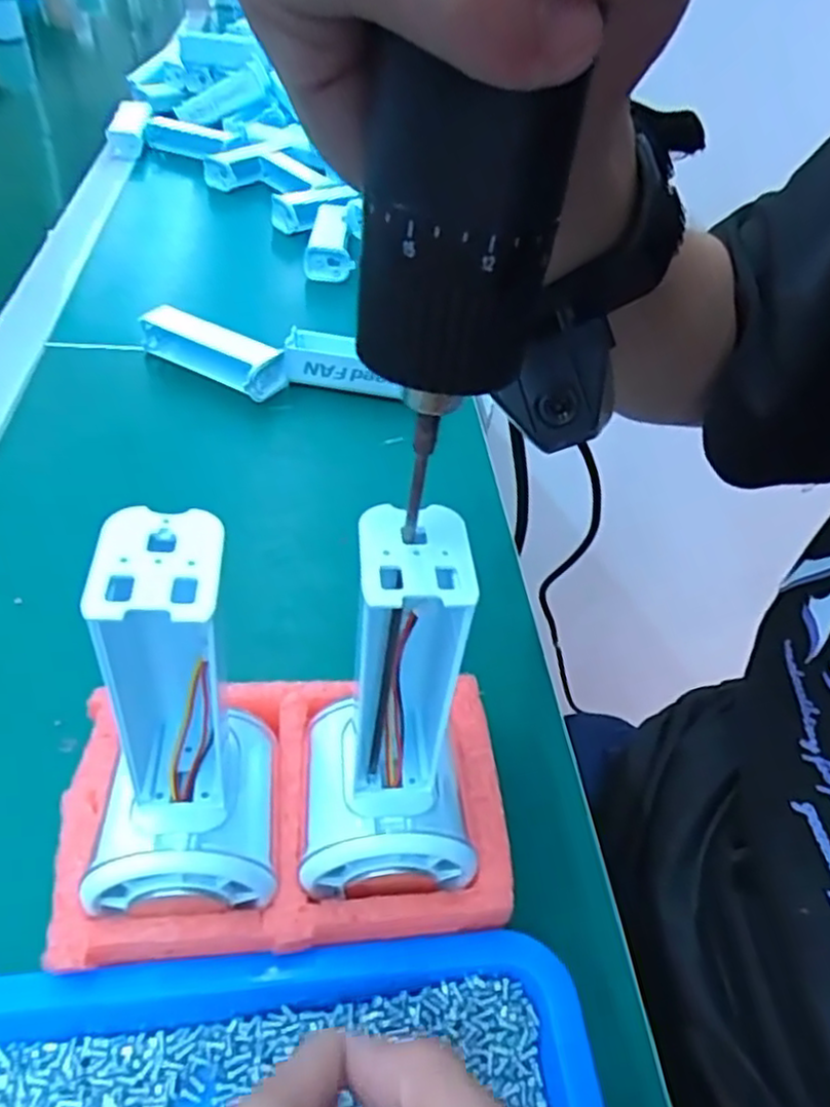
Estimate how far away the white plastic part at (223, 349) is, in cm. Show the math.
Opposite edges: (140, 323), (287, 384)
Actual span ≈ 10.9 cm
Apparent span = √((287 - 140)² + (384 - 323)²) = 159 px
Focal length ≈ 730 px
Distance = focal length · actual span / apparent span = 730 · 10.9 / 159 = 50.0 cm
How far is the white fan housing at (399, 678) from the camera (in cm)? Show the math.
Opposite edges: (392, 505), (387, 884)
Actual span ≈ 10.8 cm
Apparent span = √((392 - 387)² + (884 - 505)²) = 379 px
Distance = focal length · actual span / apparent span = 730 · 10.8 / 379 = 20.8 cm
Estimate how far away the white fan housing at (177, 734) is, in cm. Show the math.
Opposite edges: (177, 514), (177, 899)
Actual span ≈ 10.2 cm
Apparent span = 899 - 514 = 385 px
Distance = focal length · actual span / apparent span = 730 · 10.2 / 385 = 19.3 cm
